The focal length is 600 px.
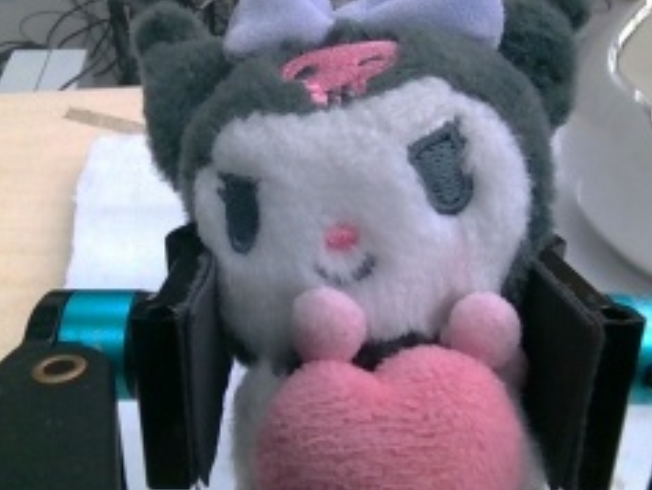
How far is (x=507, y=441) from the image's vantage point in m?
0.07

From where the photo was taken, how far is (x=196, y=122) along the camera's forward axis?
0.09 meters

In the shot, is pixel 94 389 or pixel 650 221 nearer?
pixel 94 389

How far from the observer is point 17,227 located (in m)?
0.29

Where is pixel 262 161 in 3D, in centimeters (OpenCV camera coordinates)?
(-0.8, -1.1, 7.9)

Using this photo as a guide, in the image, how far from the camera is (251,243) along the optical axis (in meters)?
0.08

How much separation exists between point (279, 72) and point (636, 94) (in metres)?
0.17

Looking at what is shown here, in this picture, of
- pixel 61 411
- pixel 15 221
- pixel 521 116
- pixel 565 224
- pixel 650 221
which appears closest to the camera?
pixel 61 411

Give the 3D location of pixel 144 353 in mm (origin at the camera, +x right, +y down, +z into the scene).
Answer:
(-23, 14, 74)

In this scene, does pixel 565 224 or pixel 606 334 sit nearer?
pixel 606 334

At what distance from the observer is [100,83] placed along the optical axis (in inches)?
59.00

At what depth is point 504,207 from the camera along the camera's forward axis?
79mm

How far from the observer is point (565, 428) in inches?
3.04

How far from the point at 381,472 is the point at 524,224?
0.04 m

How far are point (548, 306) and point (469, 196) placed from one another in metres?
0.02

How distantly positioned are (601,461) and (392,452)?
0.112 feet

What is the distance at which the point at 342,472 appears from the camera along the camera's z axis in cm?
6.1

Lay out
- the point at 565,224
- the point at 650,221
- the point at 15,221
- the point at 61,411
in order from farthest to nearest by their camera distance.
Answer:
the point at 15,221, the point at 565,224, the point at 650,221, the point at 61,411

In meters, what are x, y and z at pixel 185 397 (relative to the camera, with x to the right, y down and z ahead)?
(-0.018, 0.019, 0.075)

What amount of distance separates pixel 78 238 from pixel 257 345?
0.677ft

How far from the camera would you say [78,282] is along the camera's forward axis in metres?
0.24
